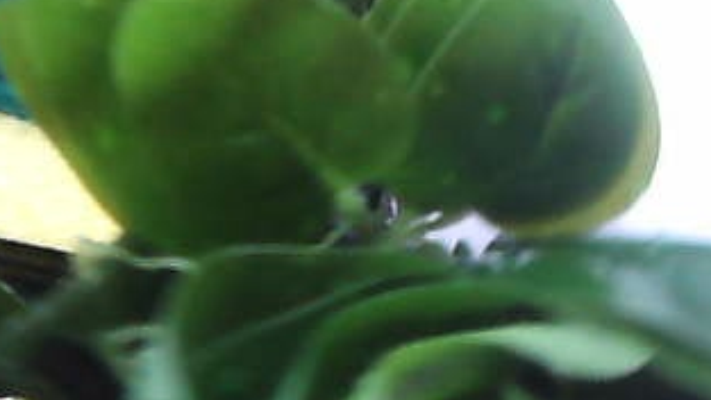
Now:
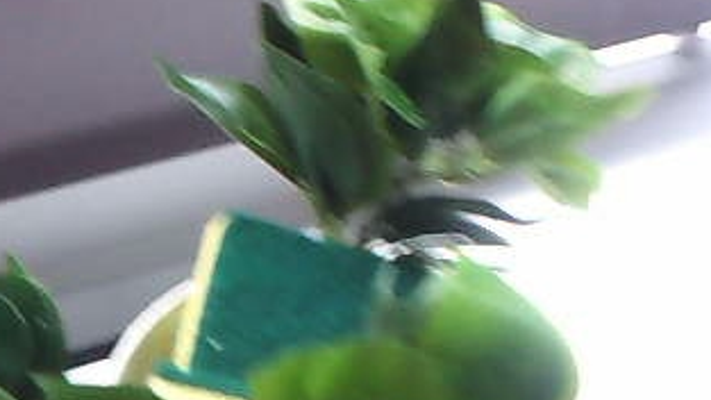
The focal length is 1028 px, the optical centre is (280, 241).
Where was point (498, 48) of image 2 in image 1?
out of view
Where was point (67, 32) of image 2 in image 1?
out of view
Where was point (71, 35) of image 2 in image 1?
out of view
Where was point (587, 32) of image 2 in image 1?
out of view
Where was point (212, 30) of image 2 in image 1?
out of view
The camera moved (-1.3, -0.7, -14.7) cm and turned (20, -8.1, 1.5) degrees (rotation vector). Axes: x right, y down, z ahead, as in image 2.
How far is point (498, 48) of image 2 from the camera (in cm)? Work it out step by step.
Match in image 1: out of view, so can't triangulate
Depth by eye ≈ 39.5 cm
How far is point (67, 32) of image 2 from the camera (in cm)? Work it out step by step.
Match in image 1: out of view, so can't triangulate
Depth by eye ≈ 58.3 cm
